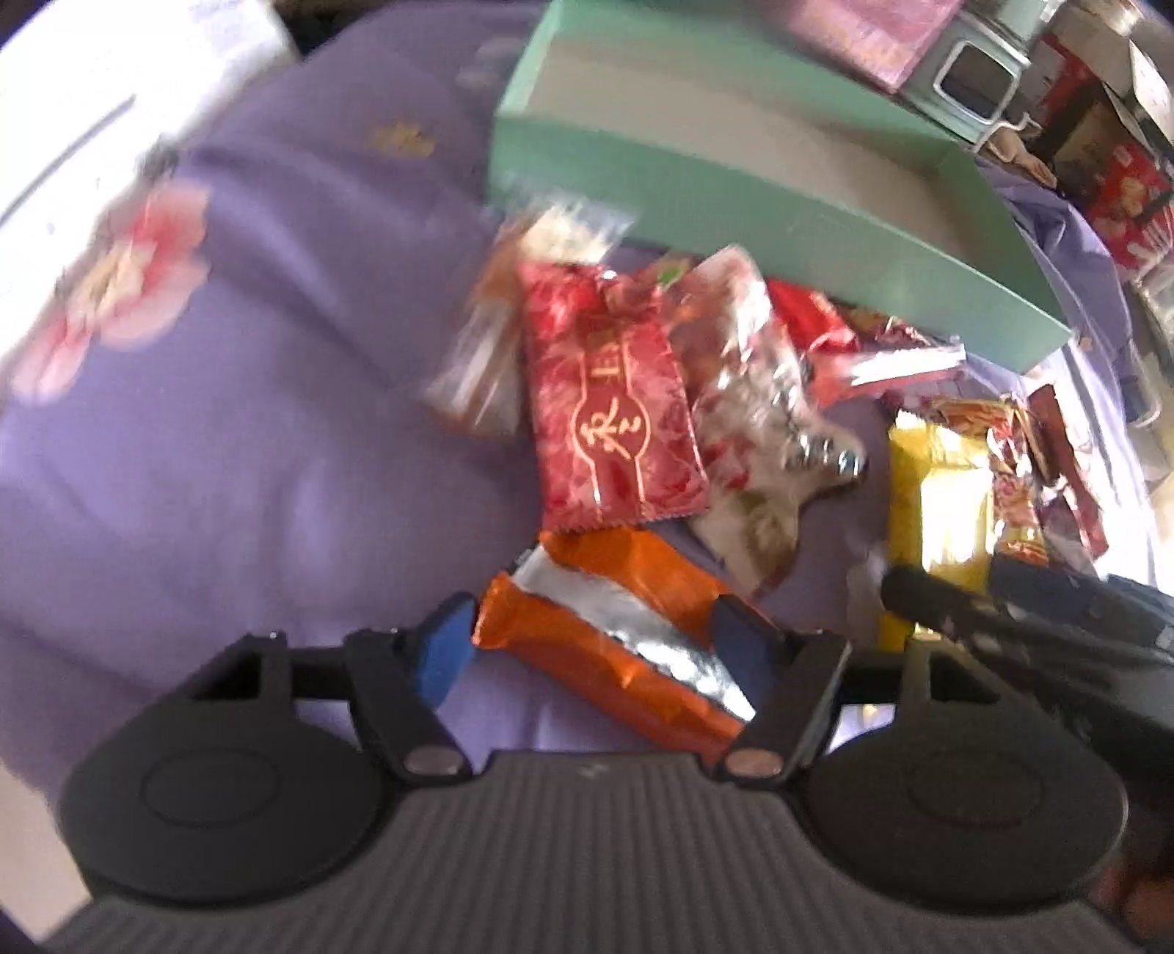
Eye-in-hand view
The red snack packet at 609,409 has a width of 49 mm.
The distance between the lens and the purple cloth at 254,472 is 169 mm.
From the red snack packet at 609,409 to the orange snack packet at 609,610 it is 61 mm.
